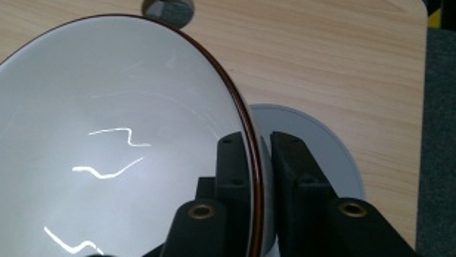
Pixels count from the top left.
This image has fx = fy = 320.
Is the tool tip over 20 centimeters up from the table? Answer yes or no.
No.
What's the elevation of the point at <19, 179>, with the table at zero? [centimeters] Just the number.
8.6
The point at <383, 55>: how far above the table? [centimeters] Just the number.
0.0
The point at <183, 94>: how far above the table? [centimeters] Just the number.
11.0
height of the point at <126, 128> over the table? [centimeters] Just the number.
8.9
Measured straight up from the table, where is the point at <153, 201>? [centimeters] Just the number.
8.2
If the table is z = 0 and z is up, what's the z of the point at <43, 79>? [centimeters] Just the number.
10.6
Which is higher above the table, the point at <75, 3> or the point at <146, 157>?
point at <146, 157>
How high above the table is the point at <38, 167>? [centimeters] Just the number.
8.5
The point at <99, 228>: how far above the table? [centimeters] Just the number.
7.5
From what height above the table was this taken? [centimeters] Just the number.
26.1
